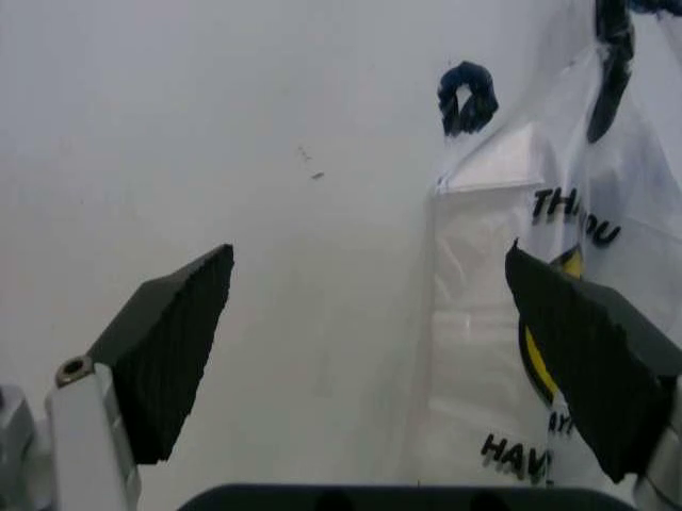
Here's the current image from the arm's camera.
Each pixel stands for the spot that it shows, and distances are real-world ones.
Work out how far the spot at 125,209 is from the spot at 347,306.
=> 218 millimetres
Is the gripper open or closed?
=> Open
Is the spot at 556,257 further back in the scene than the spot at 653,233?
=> Nope
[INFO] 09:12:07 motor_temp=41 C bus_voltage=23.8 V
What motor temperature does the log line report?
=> 41 C
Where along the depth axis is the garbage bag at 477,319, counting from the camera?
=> 310 millimetres
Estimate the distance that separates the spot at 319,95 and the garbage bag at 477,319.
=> 210 millimetres
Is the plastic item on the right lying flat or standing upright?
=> Lying flat
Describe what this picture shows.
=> A gripper with two dark ribbed fingers is above a pale surface, with a white plastic bag with dark lettering and a yellow and black design on the right.
